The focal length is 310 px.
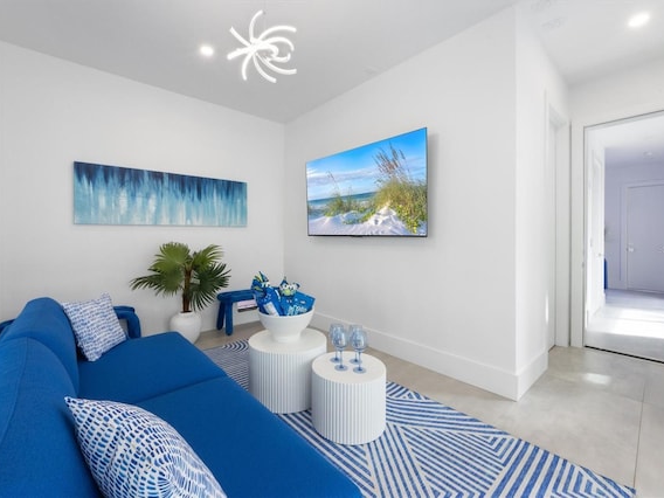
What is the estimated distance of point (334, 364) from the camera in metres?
1.97

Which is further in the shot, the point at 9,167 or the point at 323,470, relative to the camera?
the point at 9,167

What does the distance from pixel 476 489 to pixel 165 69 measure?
403 centimetres

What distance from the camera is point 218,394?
4.87 ft

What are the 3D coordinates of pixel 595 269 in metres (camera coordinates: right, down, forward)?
(3.77, 0.30, 4.54)

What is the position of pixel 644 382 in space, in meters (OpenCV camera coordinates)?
(2.46, 1.06, 2.50)

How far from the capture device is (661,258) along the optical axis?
6.19m

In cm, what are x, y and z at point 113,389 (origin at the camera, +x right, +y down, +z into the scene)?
(-111, 72, 156)

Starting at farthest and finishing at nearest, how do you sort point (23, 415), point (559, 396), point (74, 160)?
point (74, 160), point (559, 396), point (23, 415)

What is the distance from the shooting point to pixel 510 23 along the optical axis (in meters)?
2.26

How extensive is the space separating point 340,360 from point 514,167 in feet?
6.01

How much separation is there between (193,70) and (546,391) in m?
4.19

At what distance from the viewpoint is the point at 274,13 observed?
89.6 inches

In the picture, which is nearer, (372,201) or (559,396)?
(559,396)

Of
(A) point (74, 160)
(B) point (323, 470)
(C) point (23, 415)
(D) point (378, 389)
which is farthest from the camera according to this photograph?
(A) point (74, 160)

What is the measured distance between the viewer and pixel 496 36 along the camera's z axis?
2337mm

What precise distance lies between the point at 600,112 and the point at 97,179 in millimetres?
4984

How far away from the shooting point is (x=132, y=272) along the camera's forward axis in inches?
128

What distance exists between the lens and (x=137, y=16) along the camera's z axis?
2.31 meters

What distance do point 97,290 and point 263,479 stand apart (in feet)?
9.80

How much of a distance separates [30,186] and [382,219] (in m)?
3.21

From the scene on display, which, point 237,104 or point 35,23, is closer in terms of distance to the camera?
point 35,23

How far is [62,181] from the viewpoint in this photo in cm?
284
